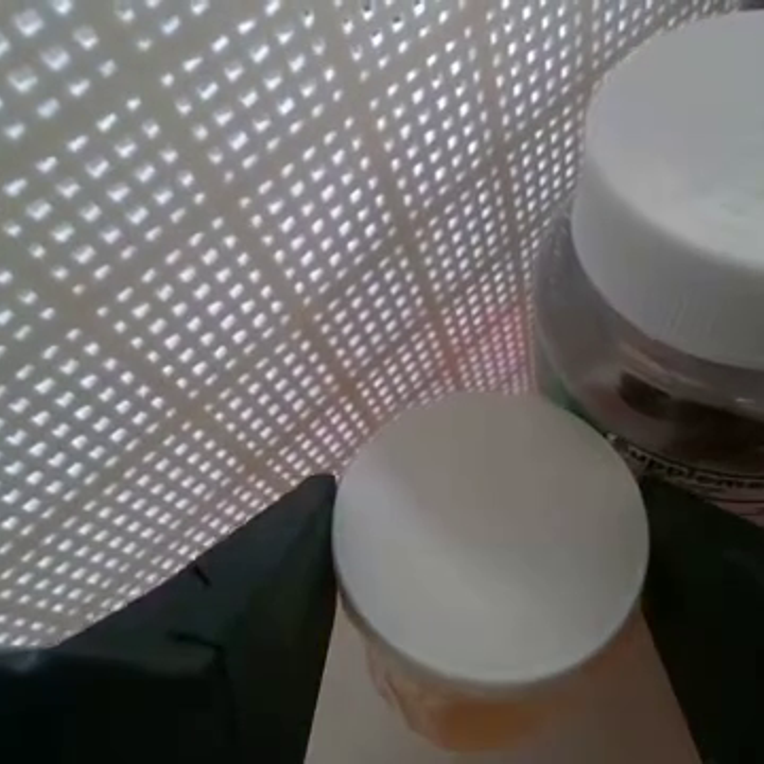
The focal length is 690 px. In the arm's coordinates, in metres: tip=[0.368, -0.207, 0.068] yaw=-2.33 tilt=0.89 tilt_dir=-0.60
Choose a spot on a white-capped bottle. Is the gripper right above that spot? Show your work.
White-capped bottle: pixel (489, 571)
Spot straight below the gripper: (493, 500)
Error right in the picture: about 0.000 m
Error up in the picture: about -0.015 m
Picture right, in the arm's axes = (cos(yaw), sin(yaw)) = (cos(-2.33), sin(-2.33)) = (-0.688, -0.725)
Picture up, in the arm's axes = (-sin(yaw), cos(yaw)) = (0.725, -0.688)
Move = error right * picture right + error up * picture up = 0.000 * (-0.688, -0.725) + (-0.015) * (0.725, -0.688) = (-0.011, 0.010) m
Target = tip + move = (0.368, -0.207) + (-0.011, 0.010) = (0.357, -0.197) m
Length of the move = sqrt((-0.011)^2 + 0.010^2) = 0.015 m
Lined up (within 0.02 m)? 0.015 < 0.02, so yes
